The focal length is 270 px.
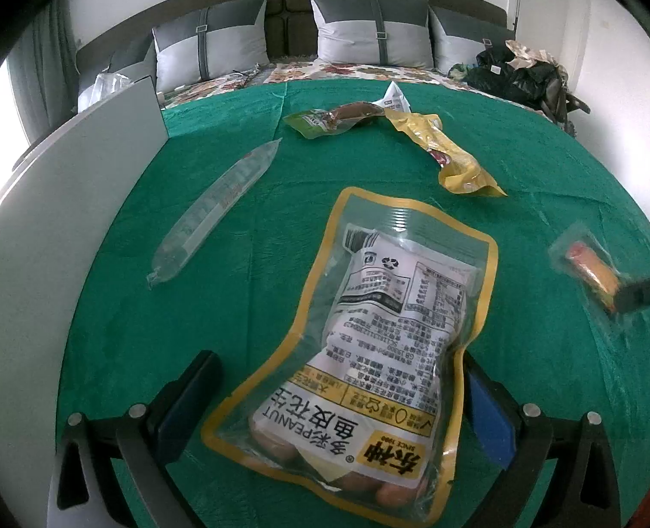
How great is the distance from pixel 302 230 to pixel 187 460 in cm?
13.7

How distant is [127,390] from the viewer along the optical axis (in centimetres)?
9.4

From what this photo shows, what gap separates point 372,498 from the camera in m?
0.059

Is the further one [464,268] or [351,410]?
[464,268]

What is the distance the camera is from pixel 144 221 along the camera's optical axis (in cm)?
17.4

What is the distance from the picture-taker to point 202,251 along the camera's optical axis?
149 mm

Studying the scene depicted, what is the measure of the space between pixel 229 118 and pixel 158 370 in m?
0.317

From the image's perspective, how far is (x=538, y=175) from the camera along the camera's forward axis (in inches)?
8.32

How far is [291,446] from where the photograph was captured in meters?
0.071

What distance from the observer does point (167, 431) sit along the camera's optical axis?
59 millimetres

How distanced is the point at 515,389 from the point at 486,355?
25 mm

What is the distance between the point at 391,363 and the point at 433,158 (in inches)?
7.91

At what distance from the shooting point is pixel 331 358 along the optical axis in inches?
3.44

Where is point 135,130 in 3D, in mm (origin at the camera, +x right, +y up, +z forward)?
(-202, 145, 200)

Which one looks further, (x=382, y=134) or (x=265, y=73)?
(x=265, y=73)

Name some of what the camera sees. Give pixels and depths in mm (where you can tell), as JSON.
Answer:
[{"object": "crumpled yellow wrapper", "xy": [454, 158], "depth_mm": 177}, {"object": "green-wrapped sausage", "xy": [334, 117], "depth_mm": 236}, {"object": "green cloth", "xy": [544, 163], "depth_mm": 235}, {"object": "clear yellow-edged peanut bag", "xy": [372, 326]}, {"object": "long clear tube snack", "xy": [218, 206]}, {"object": "small white packet", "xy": [396, 96], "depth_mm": 257}]

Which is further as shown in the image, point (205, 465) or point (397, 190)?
point (397, 190)

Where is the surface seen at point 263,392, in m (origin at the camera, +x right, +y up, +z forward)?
(-0.026, -0.052, 0.097)
